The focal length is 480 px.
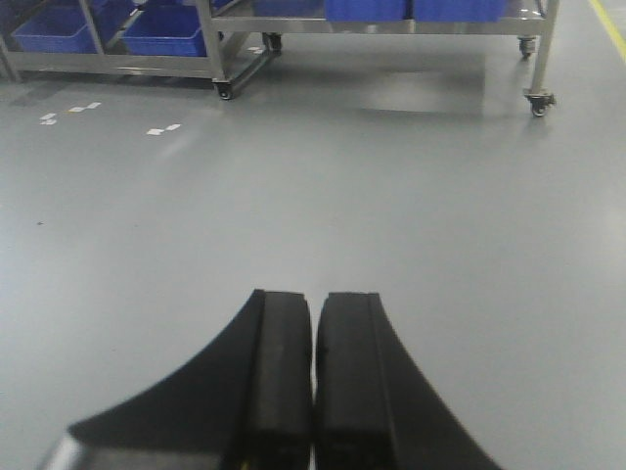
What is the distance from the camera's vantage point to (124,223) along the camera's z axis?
1624 millimetres

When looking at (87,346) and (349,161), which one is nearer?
(87,346)

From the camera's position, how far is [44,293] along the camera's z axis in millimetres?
1392

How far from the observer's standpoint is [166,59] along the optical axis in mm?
2397

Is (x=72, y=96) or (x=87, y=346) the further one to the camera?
(x=72, y=96)

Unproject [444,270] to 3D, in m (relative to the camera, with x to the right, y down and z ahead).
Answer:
(0.388, 0.153, 1.317)

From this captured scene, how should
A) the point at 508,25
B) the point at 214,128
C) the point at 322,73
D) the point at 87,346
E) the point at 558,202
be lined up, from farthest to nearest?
the point at 322,73
the point at 214,128
the point at 508,25
the point at 558,202
the point at 87,346

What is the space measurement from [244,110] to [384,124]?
673 mm

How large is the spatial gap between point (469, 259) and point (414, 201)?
309 mm

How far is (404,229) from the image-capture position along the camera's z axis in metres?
1.469

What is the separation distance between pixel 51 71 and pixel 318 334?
3257 mm

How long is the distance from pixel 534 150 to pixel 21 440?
1.755 metres

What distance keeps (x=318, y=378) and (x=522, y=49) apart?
2770mm

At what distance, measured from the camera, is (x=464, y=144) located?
72.35 inches

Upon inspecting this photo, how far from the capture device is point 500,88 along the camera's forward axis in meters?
2.197

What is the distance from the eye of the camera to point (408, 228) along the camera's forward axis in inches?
57.93

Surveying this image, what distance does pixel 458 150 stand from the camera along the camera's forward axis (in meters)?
1.808

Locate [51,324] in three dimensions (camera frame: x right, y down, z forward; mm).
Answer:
(-658, 291, 1293)

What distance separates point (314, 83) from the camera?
245.1 centimetres

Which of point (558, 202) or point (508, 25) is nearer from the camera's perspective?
point (558, 202)

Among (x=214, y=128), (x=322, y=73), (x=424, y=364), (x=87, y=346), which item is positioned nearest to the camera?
(x=424, y=364)

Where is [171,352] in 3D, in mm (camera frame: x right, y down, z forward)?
(-314, 334, 1185)

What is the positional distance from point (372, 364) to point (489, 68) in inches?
101.30
